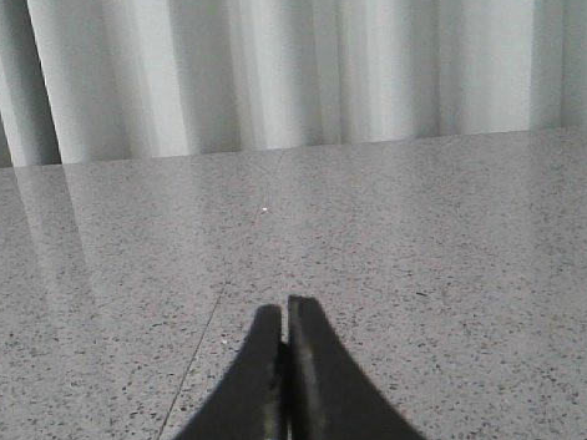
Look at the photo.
the depth at the spot at (252, 258)? It's about 433 millimeters away.
What's the distance to the spot at (532, 327) from the camera position? Maybe 324 millimeters.
The spot at (126, 57) vs the spot at (462, 375), which is nearer the lens? The closer one is the spot at (462, 375).
What is the distance between the camera and the spot at (89, 424)? I'd estimate 285 millimeters.
What is the depth value of the spot at (269, 135)? Looks like 714 millimeters.
Depth of the spot at (74, 299) from the viewer? The spot at (74, 299) sits about 402 millimeters away.
How far is the spot at (532, 327) located from the spot at (462, 375)? Around 57 millimeters.
